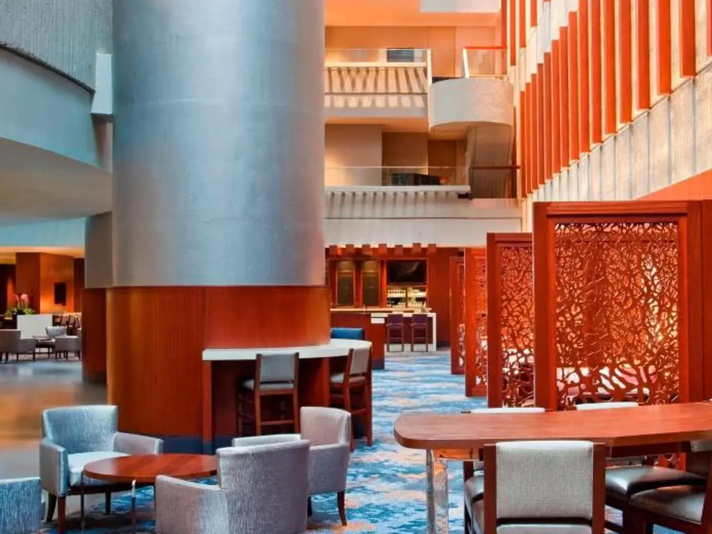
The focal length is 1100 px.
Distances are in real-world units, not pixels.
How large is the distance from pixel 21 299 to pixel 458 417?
28323 mm

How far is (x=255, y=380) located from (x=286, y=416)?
0.74 metres

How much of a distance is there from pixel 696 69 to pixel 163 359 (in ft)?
18.8

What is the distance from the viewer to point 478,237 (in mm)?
25028

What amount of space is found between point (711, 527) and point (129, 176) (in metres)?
7.32

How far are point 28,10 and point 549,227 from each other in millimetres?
4127

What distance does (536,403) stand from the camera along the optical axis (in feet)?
22.6

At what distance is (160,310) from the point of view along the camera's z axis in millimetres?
10021

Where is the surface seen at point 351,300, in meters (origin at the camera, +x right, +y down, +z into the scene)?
(-0.09, 0.82, 26.99)

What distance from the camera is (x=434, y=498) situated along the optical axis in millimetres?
4024

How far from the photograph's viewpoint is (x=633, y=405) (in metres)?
5.01

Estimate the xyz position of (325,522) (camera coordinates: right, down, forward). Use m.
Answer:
(-0.19, 1.68, 7.30)

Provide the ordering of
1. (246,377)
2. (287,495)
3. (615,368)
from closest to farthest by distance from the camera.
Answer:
(287,495), (615,368), (246,377)

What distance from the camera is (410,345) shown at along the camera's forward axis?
992 inches

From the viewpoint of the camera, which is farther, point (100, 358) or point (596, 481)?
point (100, 358)

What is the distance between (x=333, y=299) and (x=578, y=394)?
19690mm

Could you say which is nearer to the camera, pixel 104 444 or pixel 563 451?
pixel 563 451

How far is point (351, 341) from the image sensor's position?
13070 mm

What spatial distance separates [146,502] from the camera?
8285 mm

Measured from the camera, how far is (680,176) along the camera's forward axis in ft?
36.5

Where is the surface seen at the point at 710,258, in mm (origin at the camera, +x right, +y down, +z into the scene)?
(2283, -54, 6918)

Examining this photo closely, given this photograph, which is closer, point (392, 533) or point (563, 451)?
point (563, 451)

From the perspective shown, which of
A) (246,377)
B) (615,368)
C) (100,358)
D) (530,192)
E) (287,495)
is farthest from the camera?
(530,192)
